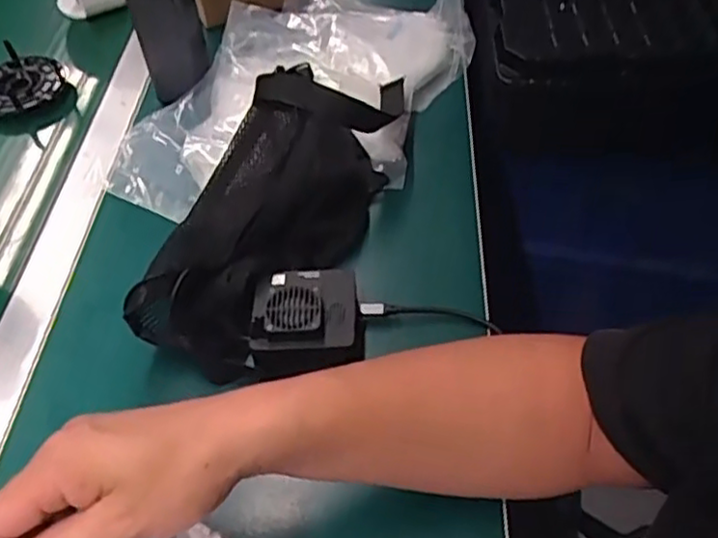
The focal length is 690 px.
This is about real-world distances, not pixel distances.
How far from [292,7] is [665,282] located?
80.0 centimetres

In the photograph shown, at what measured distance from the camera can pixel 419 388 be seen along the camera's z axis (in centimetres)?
36.3

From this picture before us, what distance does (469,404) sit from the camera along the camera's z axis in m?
0.373

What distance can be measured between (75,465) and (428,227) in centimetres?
40.5

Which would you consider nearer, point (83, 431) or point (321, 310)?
point (83, 431)

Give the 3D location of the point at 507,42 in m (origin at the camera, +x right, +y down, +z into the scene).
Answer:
(0.146, -0.223, 0.676)

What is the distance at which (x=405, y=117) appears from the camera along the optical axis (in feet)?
2.064

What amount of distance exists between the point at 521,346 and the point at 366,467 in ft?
0.382

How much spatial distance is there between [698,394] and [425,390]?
131 mm

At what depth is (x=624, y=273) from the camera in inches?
44.20

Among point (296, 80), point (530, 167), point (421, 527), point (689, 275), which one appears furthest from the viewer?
point (689, 275)

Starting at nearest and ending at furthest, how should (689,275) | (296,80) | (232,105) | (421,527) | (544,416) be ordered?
(544,416), (421,527), (296,80), (232,105), (689,275)

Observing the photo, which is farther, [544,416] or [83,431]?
[544,416]

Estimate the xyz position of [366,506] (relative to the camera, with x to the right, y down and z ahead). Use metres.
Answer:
(0.005, 0.153, 0.442)

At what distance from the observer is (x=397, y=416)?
0.361m

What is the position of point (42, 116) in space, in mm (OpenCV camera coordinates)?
(-320, -155, 703)

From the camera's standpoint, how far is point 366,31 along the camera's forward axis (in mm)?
668

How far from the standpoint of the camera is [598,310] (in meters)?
1.234

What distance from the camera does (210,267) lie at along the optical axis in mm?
504

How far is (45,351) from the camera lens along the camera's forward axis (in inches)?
21.94

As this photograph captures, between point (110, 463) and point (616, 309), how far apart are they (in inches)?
43.30

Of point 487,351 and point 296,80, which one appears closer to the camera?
point 487,351

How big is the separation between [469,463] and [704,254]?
883 mm
